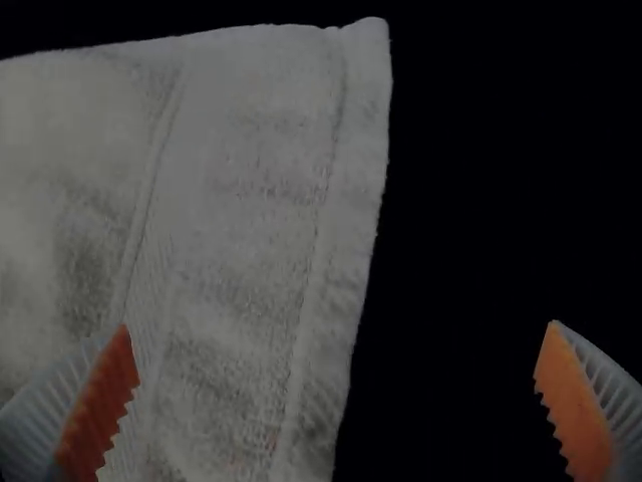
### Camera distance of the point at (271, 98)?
about 20 cm

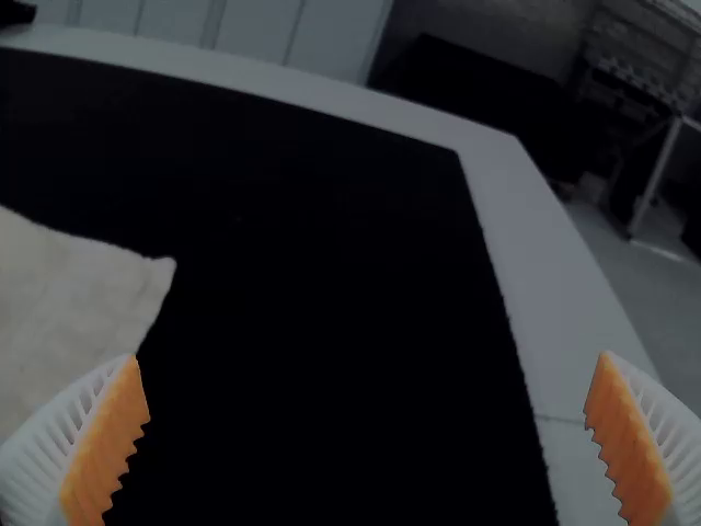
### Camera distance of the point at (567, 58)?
about 361 cm

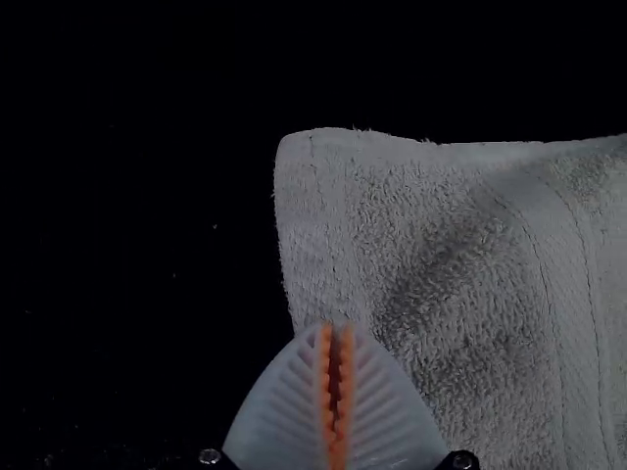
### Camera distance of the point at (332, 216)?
about 15 cm

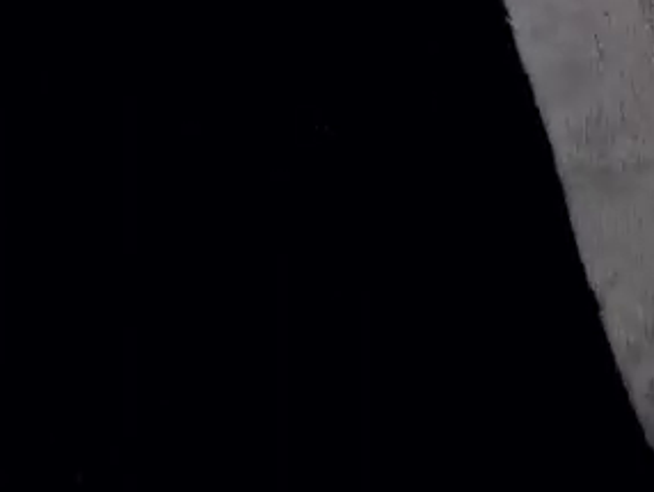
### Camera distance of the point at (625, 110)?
about 18 cm

